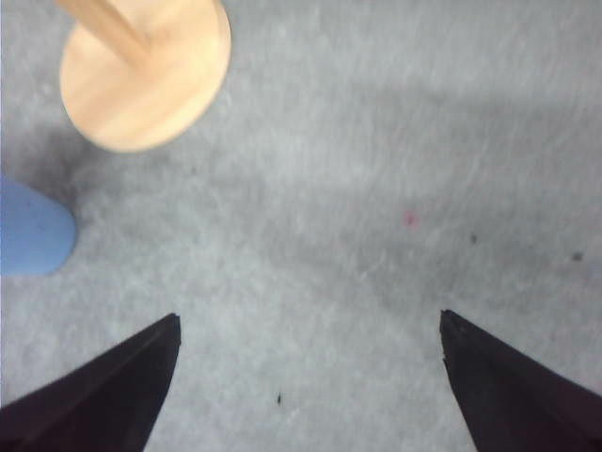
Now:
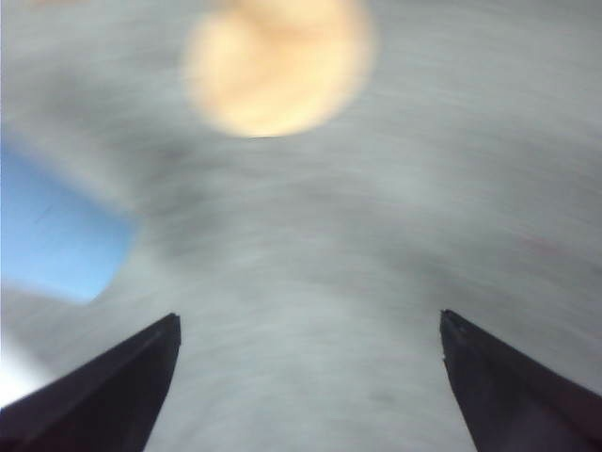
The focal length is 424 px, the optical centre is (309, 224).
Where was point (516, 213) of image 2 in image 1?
[377, 190]
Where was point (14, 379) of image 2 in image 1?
out of view
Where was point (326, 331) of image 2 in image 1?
[219, 344]
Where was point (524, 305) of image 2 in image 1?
[395, 277]
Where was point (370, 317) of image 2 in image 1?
[258, 320]
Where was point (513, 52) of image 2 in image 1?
[352, 33]
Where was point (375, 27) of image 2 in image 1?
[221, 24]
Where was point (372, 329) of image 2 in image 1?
[262, 331]
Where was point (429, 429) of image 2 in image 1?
[328, 418]
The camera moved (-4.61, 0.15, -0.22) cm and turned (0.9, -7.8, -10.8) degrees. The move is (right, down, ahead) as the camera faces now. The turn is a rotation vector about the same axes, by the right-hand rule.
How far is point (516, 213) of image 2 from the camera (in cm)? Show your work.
Same point in image 1: (377, 190)
Lens distortion: small
Without the rotation = (377, 190) rotated by (-0.9, 7.8, 10.8) degrees = (442, 215)
Parallax in x = 442 - 516 = -74 px
Pixels from centre = 442 - 309 = 133 px
Depth = (focal length * move right - pixels from centre * move ahead) / parallax = (424 * (-4.61) - 133 * (-0.22)) / (-74) = (-1954.64 - (-29.26)) / (-74) = -1925.38 / (-74) = 26.0 cm
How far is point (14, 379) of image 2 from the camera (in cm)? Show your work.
Same point in image 1: out of view, so can't triangulate
Estimated depth: about 36.4 cm
